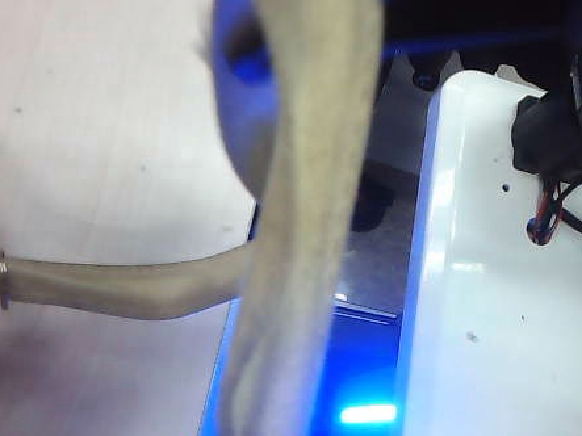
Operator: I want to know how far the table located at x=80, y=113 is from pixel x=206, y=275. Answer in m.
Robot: That's roughly 0.119 meters.
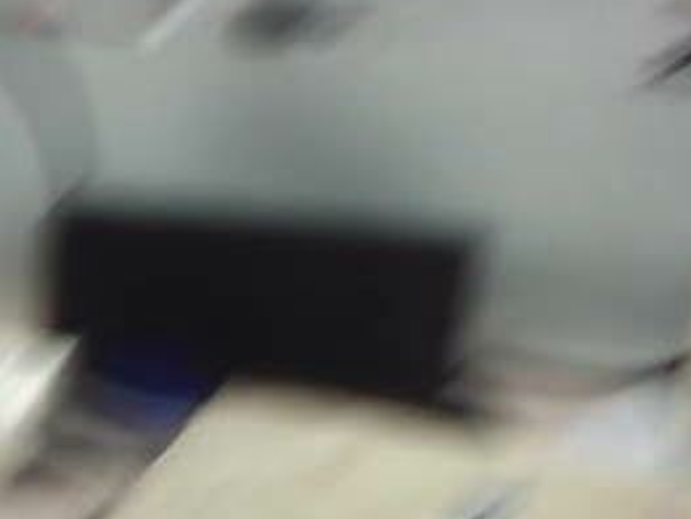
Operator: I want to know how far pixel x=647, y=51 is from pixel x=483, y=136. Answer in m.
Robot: That's roughly 0.192 meters.
